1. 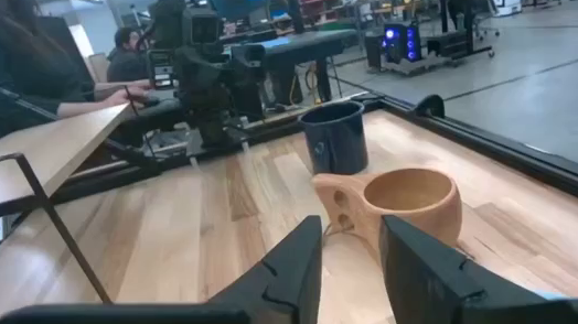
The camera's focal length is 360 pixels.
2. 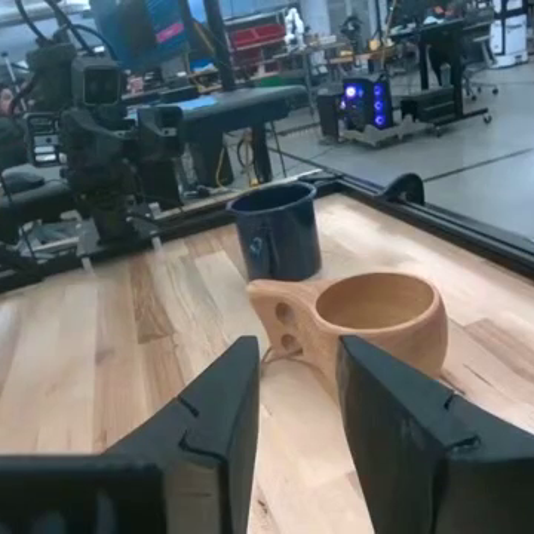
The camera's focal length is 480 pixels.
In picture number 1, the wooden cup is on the right.
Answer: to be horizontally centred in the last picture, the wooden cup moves left.
